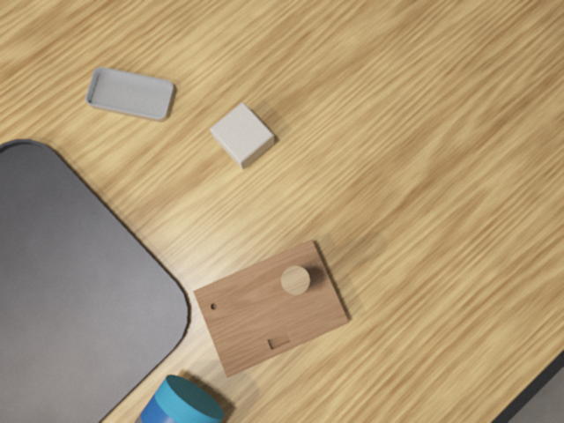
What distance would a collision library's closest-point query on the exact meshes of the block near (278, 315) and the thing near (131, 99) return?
164 mm
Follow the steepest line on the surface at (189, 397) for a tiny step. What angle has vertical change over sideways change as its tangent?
90°
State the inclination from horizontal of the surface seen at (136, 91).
0°
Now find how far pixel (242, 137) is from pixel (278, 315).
162 mm
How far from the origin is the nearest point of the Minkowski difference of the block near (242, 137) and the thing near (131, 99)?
49 mm
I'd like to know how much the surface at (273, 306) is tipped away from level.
0°
